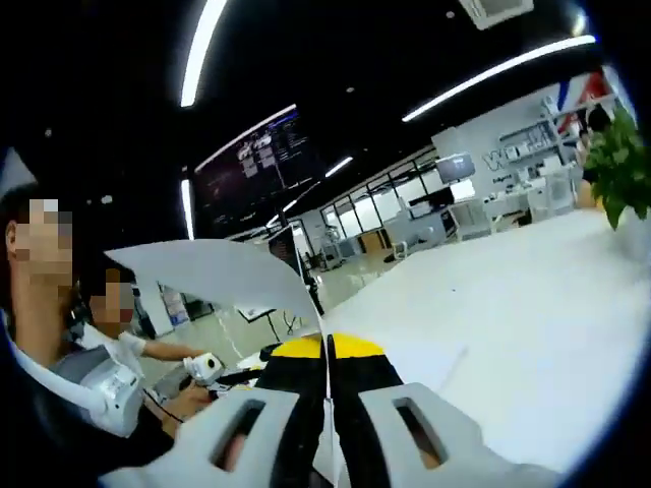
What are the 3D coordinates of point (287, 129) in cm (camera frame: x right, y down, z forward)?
(-15.5, -44.4, 76.1)

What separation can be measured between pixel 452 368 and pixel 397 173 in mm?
5617

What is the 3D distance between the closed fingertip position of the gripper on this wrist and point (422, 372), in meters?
0.304

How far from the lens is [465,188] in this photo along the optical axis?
8.364ft

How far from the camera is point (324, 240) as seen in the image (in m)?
5.958

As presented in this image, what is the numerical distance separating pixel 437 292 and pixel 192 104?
2318mm

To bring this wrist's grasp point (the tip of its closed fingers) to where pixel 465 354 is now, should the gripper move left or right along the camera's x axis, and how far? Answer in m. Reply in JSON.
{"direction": "right", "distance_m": 0.247}

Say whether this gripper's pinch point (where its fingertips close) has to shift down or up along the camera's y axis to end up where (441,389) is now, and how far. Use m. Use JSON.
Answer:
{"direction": "down", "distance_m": 0.184}

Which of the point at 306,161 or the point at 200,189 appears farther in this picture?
the point at 200,189

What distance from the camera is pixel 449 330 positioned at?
396mm

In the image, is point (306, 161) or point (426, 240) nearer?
point (306, 161)

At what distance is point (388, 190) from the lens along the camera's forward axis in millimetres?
5368

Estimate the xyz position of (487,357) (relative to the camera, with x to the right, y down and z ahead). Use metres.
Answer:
(0.279, 0.202, 0.250)

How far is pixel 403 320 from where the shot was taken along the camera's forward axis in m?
0.552

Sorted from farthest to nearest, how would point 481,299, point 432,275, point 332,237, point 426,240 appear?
point 332,237
point 426,240
point 432,275
point 481,299

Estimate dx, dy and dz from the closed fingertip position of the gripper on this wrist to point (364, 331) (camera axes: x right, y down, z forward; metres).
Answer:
(0.102, 0.214, 0.459)

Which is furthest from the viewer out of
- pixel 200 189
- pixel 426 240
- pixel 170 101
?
pixel 426 240

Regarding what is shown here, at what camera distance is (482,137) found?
11.675 ft

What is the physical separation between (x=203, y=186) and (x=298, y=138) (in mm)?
525

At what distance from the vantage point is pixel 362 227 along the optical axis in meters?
5.762

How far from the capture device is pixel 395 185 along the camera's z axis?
17.455ft

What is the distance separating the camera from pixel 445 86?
2478 mm

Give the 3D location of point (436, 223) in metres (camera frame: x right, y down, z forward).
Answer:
(2.316, -0.376, 4.067)

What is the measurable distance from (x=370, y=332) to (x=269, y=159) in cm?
73.7

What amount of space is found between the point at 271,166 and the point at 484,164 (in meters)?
5.155

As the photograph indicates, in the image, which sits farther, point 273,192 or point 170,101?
point 170,101

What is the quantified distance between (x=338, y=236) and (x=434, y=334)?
554.0cm
